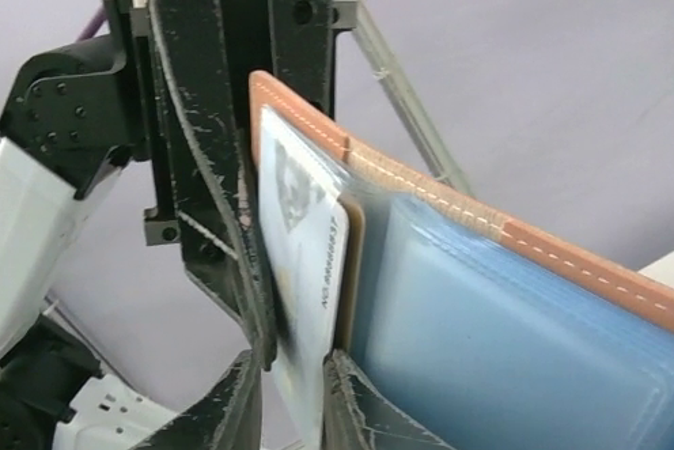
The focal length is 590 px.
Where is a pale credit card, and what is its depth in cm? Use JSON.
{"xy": [303, 216], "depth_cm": 14.6}
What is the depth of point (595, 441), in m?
0.090
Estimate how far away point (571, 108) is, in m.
0.631
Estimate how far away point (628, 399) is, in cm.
8.4
